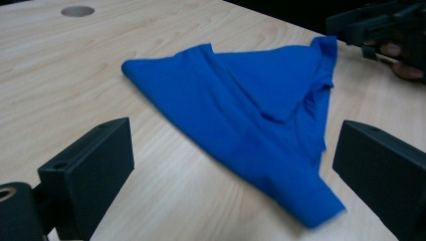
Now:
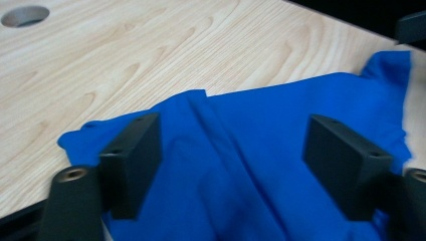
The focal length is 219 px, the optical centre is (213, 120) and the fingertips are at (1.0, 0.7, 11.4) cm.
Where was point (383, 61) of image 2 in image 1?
[320, 42]
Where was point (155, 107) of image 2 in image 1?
[177, 55]
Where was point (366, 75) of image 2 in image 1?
[311, 47]
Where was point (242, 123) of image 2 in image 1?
[234, 65]
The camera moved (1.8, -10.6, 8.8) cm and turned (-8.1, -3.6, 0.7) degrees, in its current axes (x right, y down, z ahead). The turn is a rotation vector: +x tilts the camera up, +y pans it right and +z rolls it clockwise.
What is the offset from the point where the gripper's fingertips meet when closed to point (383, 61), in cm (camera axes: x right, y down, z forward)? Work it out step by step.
Match in image 1: (320, 42)
Lens distortion: small
With the camera's turn undone = (320, 42) rotated by (8.1, 3.6, -0.7) degrees = (344, 0)
Shift in y = 0 − 61 = -61 px
Pixels from centre = 0 − 120 = -120 px
Depth = (focal length × move down − pixels from centre × move ahead) ÷ shift = (219 × (-10.6) − (-120) × 8.8) ÷ (-61) = (-2321.4 − (-1056)) ÷ (-61) = -1265.4 ÷ (-61) = 20.7 cm
Right of the camera ≈ 16.3 cm
Down from the camera ≈ -5.7 cm
From the fingertips = (right, down, depth) − fingertips = (16.3, -5.7, 20.7) − (1.0, 0.7, 11.4) = (15.3, -6.4, 9.3) cm
Would the fingertips close on that exact spot? no
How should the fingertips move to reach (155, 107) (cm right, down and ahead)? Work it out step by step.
Match in image 1: (177, 55)
Lens distortion: small
With the camera's turn undone = (177, 55) rotated by (8.1, 3.6, -0.7) degrees = (188, 21)
Shift in y = 21 − 107 = -86 px
Pixels from centre = 21 − 120 = -99 px
Depth = (focal length × move down − pixels from centre × move ahead) ÷ shift = (219 × (-10.6) − (-99) × 8.8) ÷ (-86) = (-2321.4 − (-871.2)) ÷ (-86) = -1450.2 ÷ (-86) = 16.9 cm
Right of the camera = (x − centre x) × depth ÷ focal length = (155 − 213) × 16.9 ÷ 219 = -4.5 cm
Down from the camera = (y − centre y) × depth ÷ focal length = (107 − 120) × 16.9 ÷ 219 = -1.0 cm
From the fingertips = (right, down, depth) − fingertips = (-4.5, -1.0, 16.9) − (1.0, 0.7, 11.4) = (-5.5, -1.7, 5.5) cm
Would the fingertips close on that exact spot? no
